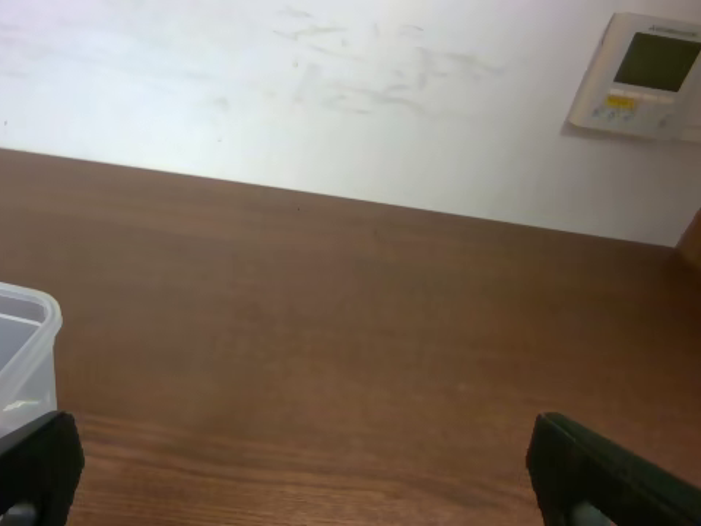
Query: What's the depth of the point at <83, 123> in this frame?
1) 253 millimeters
2) 115 millimeters
3) 1211 millimeters
4) 553 millimeters
Result: 4) 553 millimeters
Query: What depth does the camera see the wall thermostat panel at <657, 75> at?
1) 581 millimeters
2) 824 millimeters
Result: 1) 581 millimeters
Query: Length of the straight line joining the wall thermostat panel at <657, 75> and the point at <139, 447>?
1) 657 millimeters
2) 950 millimeters
Result: 1) 657 millimeters
Query: How far does the point at <196, 385> lie from the point of view of this shot?
1) 444 millimeters
2) 314 millimeters
Result: 2) 314 millimeters
